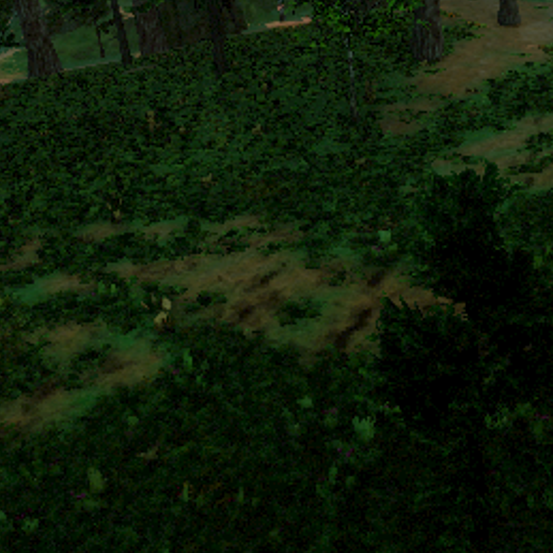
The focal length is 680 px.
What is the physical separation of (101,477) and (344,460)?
3044 mm

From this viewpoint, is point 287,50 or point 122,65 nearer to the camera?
point 287,50

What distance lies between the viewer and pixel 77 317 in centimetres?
1261

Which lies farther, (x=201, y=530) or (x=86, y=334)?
(x=86, y=334)

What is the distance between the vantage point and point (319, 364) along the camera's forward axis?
10042 millimetres

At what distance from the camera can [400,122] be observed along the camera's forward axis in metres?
22.4

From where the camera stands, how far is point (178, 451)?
27.9 ft

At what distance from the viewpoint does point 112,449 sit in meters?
8.90

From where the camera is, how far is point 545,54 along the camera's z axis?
2690 centimetres

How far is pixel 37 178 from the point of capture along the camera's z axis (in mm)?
21351

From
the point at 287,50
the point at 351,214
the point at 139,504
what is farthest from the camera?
the point at 287,50

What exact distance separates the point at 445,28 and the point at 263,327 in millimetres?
23126

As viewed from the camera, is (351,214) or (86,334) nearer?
(86,334)

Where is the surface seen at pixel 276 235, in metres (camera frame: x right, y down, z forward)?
(-0.07, -0.87, 15.68)

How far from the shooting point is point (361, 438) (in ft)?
25.9

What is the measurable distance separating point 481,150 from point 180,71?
534 inches

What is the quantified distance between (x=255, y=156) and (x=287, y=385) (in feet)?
41.7

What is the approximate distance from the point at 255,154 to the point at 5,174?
8244 millimetres

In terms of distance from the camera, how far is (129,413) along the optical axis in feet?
31.9

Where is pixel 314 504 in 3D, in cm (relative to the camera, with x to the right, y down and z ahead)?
(39, 251, 736)

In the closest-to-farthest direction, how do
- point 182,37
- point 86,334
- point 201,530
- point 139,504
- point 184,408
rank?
point 201,530 → point 139,504 → point 184,408 → point 86,334 → point 182,37

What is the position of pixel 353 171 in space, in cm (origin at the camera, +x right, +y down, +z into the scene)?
(203, -283, 1943)

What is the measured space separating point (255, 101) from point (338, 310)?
14821 millimetres
